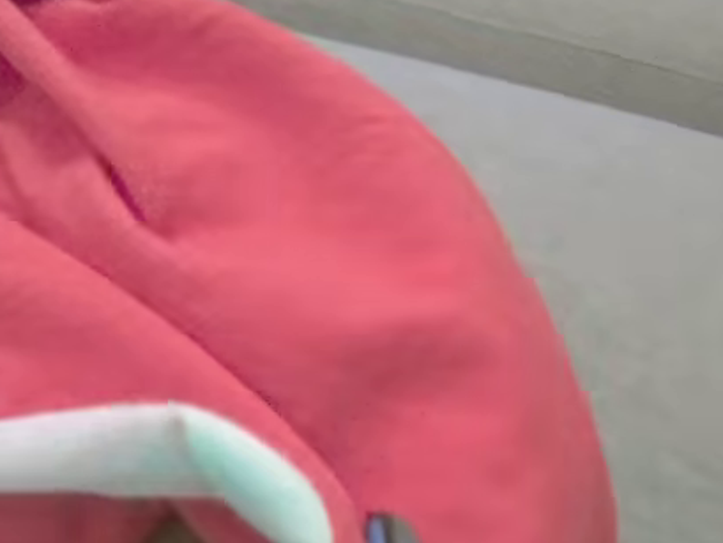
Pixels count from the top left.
What's the depth of the spot at pixel 586,4 in this frame? A rough figure will do. Answer: 507 mm
What's the depth of the spot at pixel 624,167 in this frame? A rough figure will do. Answer: 305 mm
What's the depth of the spot at pixel 281,319 in this frame? A rough figure will do. Answer: 130 mm
What's the depth of the spot at pixel 20,391 in this frame? A rough figure will do. Answer: 126 mm
What's the depth of the spot at pixel 75,296 in this frame? A rough figure will do. Answer: 131 mm
What's the depth of the spot at pixel 246,344 in this frame? A rough figure will do. Answer: 129 mm
